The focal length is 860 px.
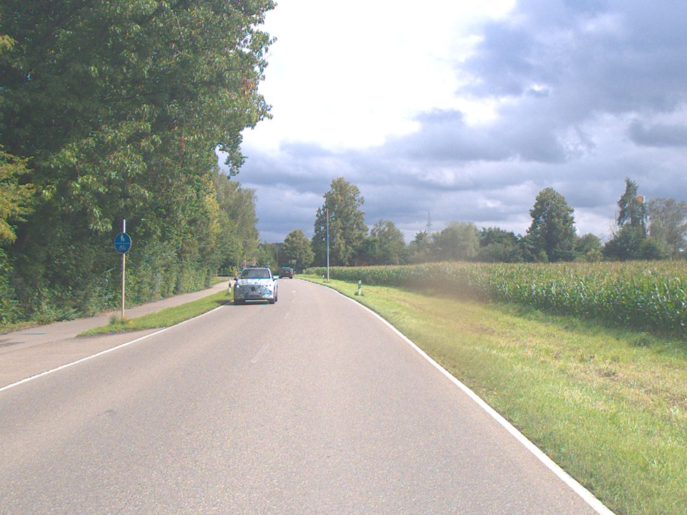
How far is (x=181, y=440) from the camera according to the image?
7.78 metres

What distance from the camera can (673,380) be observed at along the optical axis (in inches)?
524

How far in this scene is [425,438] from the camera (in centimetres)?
795

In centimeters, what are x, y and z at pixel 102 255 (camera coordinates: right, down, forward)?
(-1013, -8, 3631)

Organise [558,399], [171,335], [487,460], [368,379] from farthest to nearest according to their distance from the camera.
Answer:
[171,335] → [368,379] → [558,399] → [487,460]

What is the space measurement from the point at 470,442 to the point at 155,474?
9.45 ft

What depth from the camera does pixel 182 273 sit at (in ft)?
212

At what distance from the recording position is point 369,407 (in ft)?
32.0

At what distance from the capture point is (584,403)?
33.8 ft

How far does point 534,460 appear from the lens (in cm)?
706

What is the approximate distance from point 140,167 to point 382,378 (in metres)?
17.6

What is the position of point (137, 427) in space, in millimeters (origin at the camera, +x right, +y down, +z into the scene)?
(-2015, 1585, 8428)

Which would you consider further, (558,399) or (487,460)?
(558,399)

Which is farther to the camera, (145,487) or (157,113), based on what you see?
(157,113)

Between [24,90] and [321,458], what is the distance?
23546 millimetres

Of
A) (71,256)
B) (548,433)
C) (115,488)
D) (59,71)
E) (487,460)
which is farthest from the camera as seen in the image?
(71,256)

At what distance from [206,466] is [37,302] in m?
25.5

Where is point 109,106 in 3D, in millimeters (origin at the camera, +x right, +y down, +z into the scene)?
(-8129, -4997, 30056)

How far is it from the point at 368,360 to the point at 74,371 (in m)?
4.88

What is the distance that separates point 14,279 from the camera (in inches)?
1126

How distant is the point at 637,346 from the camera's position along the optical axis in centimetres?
1988

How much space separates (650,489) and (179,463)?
353 centimetres

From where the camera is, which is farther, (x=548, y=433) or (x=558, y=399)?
(x=558, y=399)
